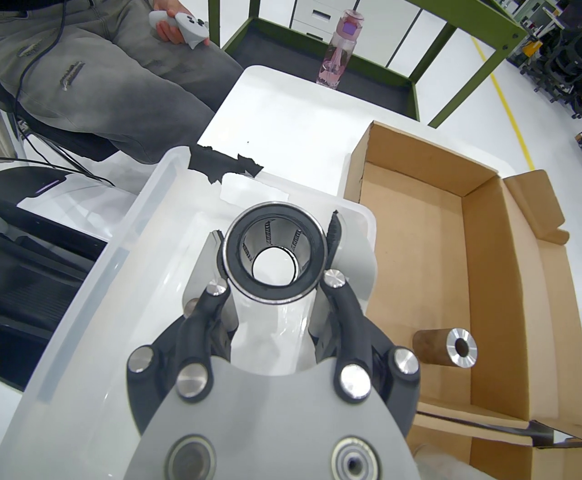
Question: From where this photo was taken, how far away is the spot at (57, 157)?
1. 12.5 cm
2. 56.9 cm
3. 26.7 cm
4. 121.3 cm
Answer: 2. 56.9 cm

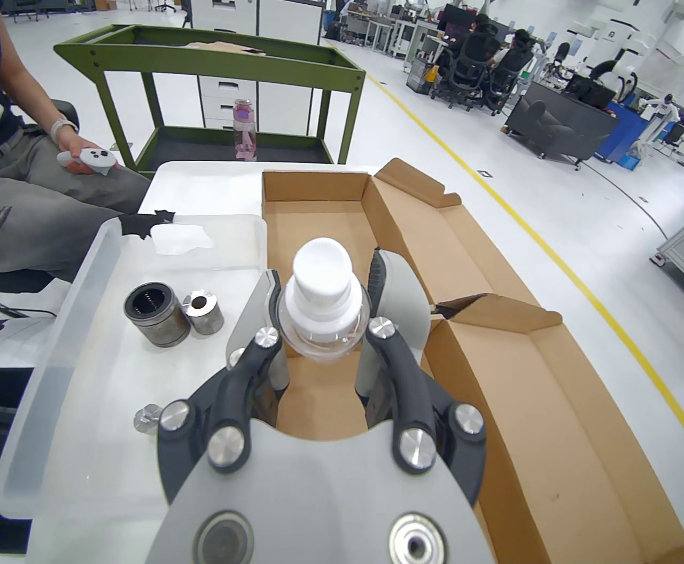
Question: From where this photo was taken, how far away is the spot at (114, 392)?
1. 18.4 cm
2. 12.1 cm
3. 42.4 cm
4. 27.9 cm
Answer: 4. 27.9 cm

